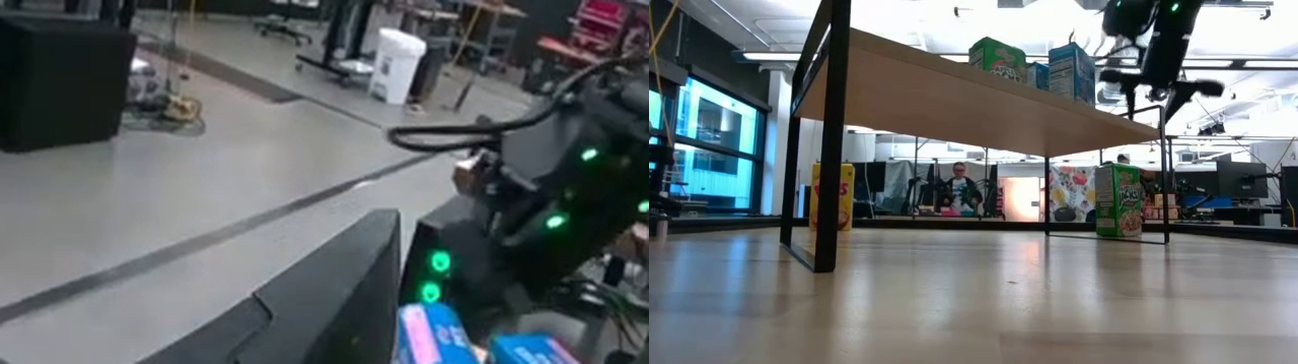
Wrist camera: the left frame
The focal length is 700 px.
Relative to the camera, pixel (226, 97) sits at a depth of 4.63 metres.
Pixel (86, 213) and pixel (330, 62) sit about 3.16 metres from each other.
From the viewpoint of this photo, pixel (301, 86) is 5.27 metres away.
In this photo, of pixel (77, 180) and pixel (504, 266), the one closer to the camera is pixel (504, 266).
The distance from the camera to pixel (330, 62) is 5.67 metres.
Relative to the camera, pixel (86, 213) sits at a depth of 2.85 metres.
Pixel (14, 16) sits 3.08 metres from the camera.
